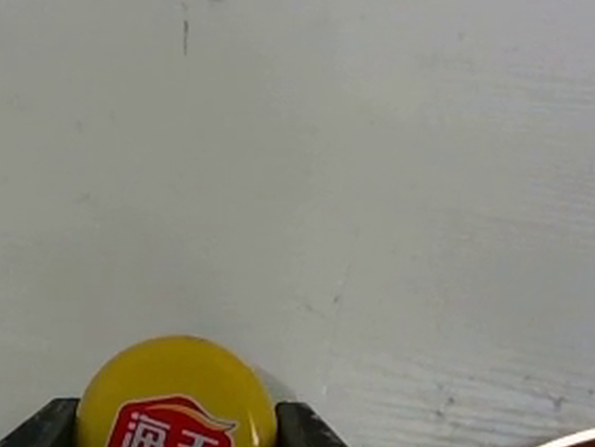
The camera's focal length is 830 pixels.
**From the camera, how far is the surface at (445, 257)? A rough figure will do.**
34 centimetres.

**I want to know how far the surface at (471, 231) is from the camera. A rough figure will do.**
34 centimetres.

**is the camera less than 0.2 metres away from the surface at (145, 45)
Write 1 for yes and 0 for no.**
0

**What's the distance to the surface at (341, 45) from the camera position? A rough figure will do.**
37 centimetres.

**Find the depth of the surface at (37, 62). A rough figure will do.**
36 centimetres.

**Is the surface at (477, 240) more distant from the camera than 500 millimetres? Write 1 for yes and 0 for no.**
0

